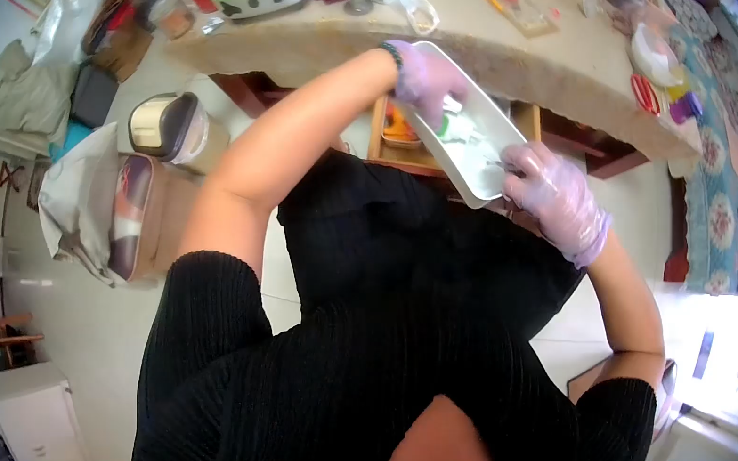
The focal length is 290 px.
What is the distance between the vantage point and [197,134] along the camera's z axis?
720mm

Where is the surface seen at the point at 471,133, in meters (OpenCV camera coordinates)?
(0.137, -0.129, 0.355)

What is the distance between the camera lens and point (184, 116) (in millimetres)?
663

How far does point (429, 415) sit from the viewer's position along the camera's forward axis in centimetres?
17.2

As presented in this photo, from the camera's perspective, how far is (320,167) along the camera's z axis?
0.416 metres

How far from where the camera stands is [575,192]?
0.232m

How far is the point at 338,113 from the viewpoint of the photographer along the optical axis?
0.246m

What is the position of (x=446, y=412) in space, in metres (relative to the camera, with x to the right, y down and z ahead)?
(0.057, 0.132, 0.177)

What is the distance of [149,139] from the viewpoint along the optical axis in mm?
614

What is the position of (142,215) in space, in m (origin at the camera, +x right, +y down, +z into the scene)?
(-0.577, -0.041, 0.577)

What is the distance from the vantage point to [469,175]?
0.362 meters

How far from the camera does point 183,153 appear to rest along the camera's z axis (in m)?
0.689
